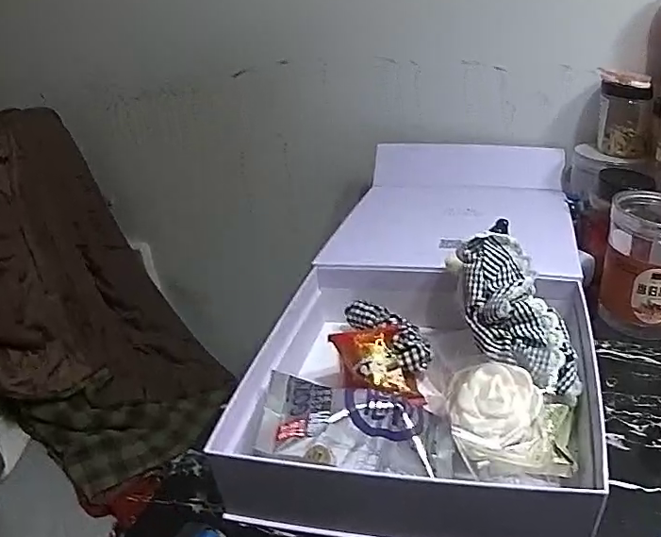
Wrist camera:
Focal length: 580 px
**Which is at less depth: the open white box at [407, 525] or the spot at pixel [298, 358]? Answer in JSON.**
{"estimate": "open white box at [407, 525]"}

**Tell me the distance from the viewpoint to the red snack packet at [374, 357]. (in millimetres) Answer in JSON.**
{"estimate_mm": 397}

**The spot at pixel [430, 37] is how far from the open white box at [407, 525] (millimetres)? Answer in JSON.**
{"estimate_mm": 549}

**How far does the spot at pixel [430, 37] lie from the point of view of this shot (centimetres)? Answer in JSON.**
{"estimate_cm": 64.4}

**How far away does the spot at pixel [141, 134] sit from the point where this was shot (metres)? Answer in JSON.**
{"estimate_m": 0.874}

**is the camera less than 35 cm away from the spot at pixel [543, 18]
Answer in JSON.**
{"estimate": false}

